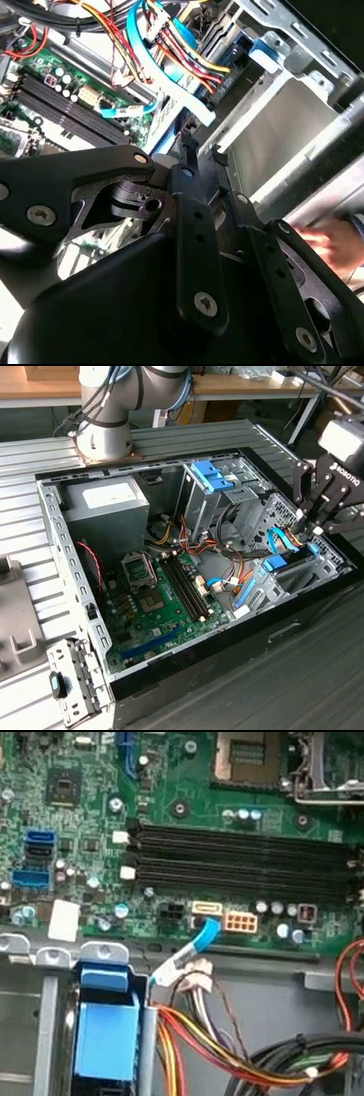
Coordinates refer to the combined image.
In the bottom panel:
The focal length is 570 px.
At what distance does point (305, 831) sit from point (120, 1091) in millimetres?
224

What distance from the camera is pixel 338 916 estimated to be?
37.0cm

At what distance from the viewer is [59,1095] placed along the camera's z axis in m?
0.20

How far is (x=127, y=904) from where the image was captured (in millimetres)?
347

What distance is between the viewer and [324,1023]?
376 millimetres

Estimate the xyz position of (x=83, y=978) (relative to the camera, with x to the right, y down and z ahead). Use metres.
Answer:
(-0.035, 0.023, 0.198)

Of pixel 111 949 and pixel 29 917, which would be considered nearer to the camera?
pixel 111 949

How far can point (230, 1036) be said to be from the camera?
1.191 feet

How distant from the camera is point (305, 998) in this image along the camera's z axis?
1.231ft

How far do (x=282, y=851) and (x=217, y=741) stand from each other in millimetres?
79

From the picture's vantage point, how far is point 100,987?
200 mm

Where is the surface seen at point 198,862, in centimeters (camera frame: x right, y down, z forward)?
(0.9, -3.1, 35.2)

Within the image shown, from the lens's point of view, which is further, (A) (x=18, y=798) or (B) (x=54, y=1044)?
(A) (x=18, y=798)

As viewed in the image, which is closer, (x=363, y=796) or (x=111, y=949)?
(x=111, y=949)

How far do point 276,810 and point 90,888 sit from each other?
124mm

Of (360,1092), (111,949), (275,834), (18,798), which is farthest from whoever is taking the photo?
(275,834)

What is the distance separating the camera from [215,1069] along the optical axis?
36.2cm

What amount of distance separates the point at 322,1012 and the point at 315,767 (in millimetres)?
151

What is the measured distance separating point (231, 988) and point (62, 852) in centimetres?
13.5

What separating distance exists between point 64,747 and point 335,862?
18.0cm

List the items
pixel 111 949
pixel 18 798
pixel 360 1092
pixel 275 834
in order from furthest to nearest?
1. pixel 275 834
2. pixel 18 798
3. pixel 360 1092
4. pixel 111 949

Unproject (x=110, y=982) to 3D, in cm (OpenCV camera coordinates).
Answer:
(-2.5, 2.4, 19.9)

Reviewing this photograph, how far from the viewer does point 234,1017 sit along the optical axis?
36.7 centimetres
